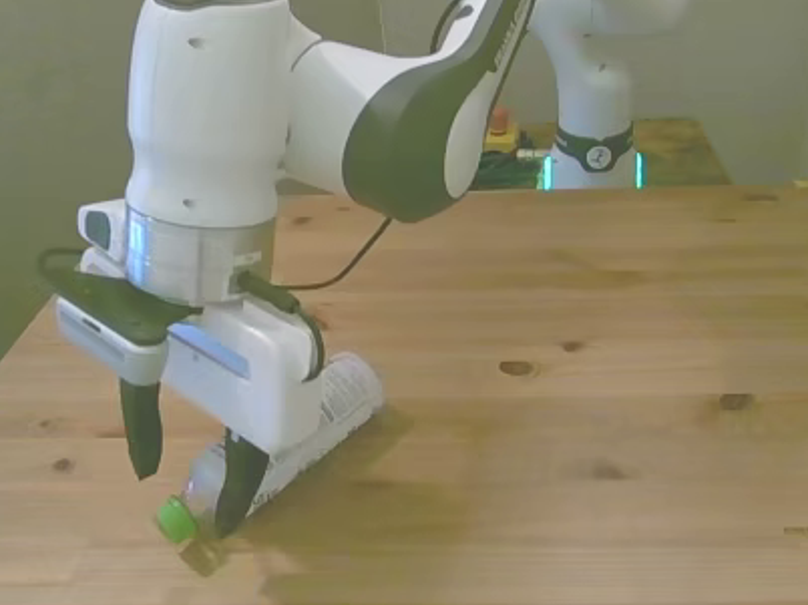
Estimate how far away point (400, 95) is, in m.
0.459
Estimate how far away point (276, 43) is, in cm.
42.5
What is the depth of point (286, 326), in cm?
44.3
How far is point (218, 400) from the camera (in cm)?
47.0
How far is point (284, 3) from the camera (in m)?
0.431
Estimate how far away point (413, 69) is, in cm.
47.9
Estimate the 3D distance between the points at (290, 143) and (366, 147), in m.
0.058
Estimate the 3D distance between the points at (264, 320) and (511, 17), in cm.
26.5
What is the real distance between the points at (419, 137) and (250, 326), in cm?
14.4
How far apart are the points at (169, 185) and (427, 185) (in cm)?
14.4
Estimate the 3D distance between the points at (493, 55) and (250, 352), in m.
0.244
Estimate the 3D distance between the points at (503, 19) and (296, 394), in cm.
27.9
